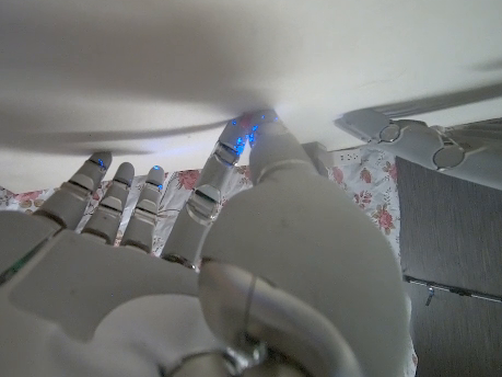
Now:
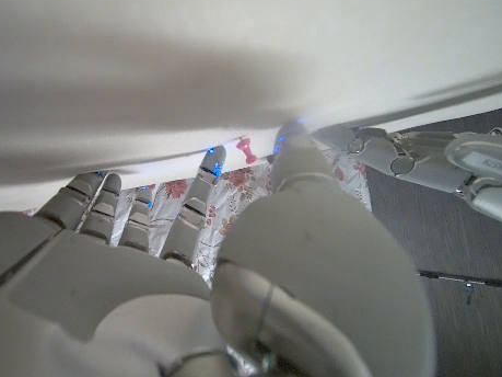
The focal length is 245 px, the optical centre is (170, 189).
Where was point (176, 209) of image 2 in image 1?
[186, 200]
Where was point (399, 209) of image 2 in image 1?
[432, 219]
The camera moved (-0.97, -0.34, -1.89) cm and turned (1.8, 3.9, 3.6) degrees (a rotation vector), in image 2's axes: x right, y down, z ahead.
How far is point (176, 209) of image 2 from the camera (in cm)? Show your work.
Match in image 1: (186, 200)
Lens distortion: small
Without the rotation = (186, 200) rotated by (-1.8, -3.9, -3.6) degrees = (170, 207)
Parallax in x = 170 − 176 = -6 px, too small to triangulate
Estimated depth ≈ 65.9 cm
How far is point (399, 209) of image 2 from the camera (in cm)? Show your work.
Match in image 1: (432, 219)
Lens distortion: small
Without the rotation = (432, 219) rotated by (-1.8, -3.9, -3.6) degrees = (401, 210)
Parallax in x = 401 − 399 = 2 px, too small to triangulate
Estimated depth ≈ 182.8 cm
